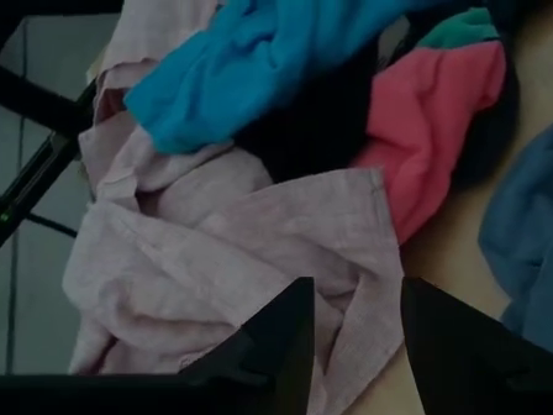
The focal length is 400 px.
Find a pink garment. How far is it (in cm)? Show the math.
Location: (441, 85)
Edges: (372, 102), (461, 148)
Size in the image = sqrt((461 - 372)**2 + (148 - 102)**2) = 100 px
Actual size ~ 5.3 cm
Depth = focal length * actual size / size in the image = 400 * 5.3 / 100 = 21.2 cm
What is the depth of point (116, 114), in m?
0.37
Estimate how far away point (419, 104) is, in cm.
20.6
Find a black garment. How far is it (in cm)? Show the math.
Location: (306, 140)
Edges: (304, 87), (354, 157)
Size in the image = sqrt((354 - 304)**2 + (157 - 87)**2) = 86 px
Actual size ~ 4.9 cm
Depth = focal length * actual size / size in the image = 400 * 4.9 / 86 = 22.8 cm
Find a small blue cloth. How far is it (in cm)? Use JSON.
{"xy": [273, 42], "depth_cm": 21.0}
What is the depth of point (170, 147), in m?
0.26
